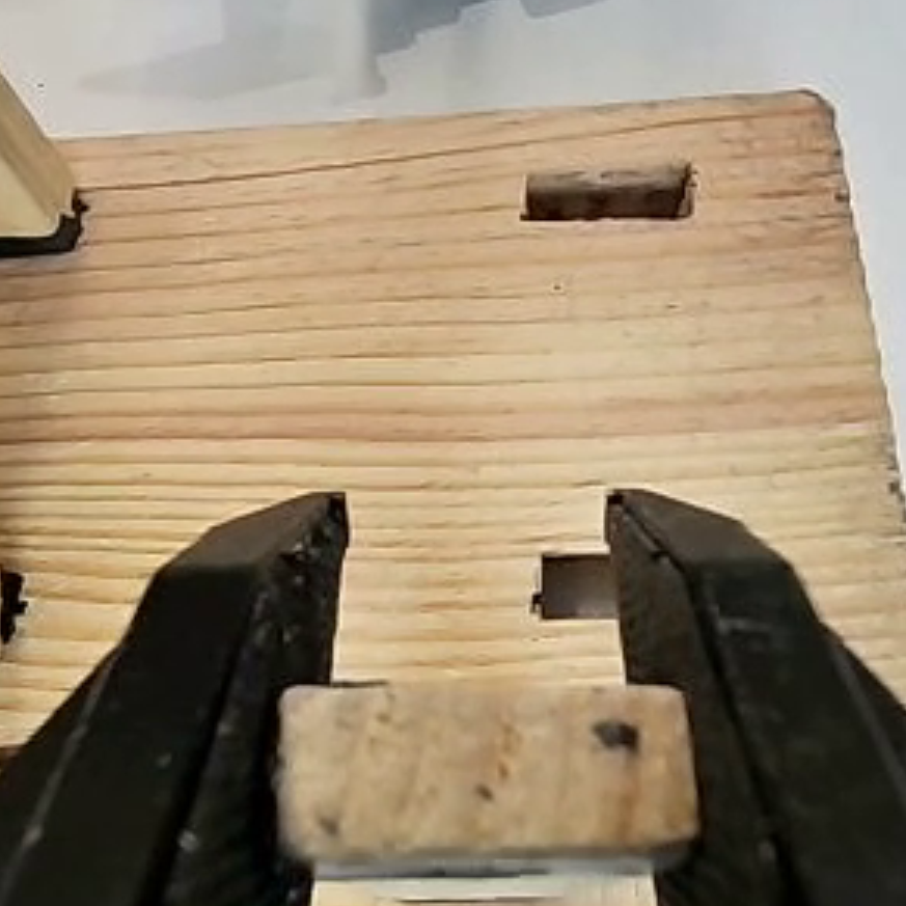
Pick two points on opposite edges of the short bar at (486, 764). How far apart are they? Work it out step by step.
True size ≈ 1.3 cm
Edges: (485, 685), (488, 875)
Size in the image = √((488 - 485)² + (875 - 685)²) = 190 px
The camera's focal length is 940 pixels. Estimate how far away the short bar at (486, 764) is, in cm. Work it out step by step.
Depth = focal length × true size / size in the image = 940 × 1.3 / 190 = 6.4 cm
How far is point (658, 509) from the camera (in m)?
0.089
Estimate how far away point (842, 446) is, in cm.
16.3
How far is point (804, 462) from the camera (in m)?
0.162
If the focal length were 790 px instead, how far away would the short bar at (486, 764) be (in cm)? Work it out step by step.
Depth = focal length × true size / size in the image = 790 × 1.3 / 190 = 5.4 cm
